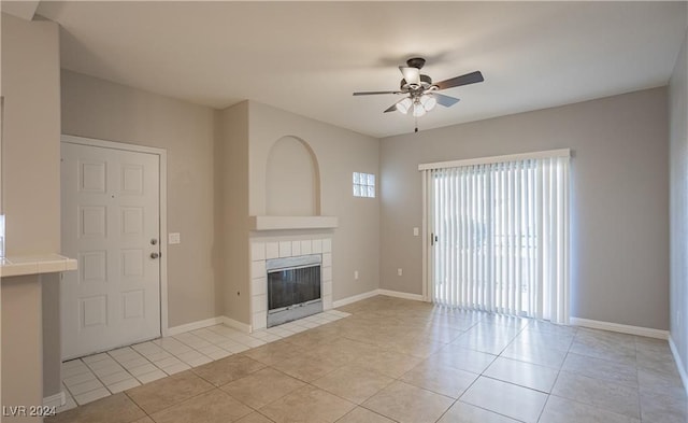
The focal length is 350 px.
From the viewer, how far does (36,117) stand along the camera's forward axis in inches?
95.6

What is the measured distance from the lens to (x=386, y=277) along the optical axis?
6.12 meters

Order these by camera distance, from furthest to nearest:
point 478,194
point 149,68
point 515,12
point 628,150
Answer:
1. point 478,194
2. point 628,150
3. point 149,68
4. point 515,12

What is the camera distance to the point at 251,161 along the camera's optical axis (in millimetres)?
4203

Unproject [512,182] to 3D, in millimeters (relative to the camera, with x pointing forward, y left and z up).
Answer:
(4727, -2240, 386)

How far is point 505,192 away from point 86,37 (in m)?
4.76

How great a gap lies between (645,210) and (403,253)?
10.3 feet

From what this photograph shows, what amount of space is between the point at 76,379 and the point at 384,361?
2.63 meters

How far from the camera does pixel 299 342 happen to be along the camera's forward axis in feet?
12.5

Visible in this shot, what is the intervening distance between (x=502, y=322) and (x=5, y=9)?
213 inches

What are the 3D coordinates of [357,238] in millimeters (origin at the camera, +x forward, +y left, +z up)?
(5793, -219, -439)

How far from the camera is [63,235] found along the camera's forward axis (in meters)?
3.33

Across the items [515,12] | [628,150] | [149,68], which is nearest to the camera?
[515,12]

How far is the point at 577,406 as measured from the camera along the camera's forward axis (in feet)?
8.25

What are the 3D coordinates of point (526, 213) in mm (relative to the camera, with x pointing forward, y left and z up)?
(4613, -2368, -28)

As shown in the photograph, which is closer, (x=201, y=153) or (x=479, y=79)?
(x=479, y=79)

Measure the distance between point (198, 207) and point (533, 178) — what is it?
4.25m

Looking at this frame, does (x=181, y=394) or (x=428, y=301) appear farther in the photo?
(x=428, y=301)

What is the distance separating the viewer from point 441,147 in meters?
5.47

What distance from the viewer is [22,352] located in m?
2.01

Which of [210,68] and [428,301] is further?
[428,301]

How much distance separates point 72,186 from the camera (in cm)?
339

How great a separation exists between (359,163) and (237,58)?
9.91ft
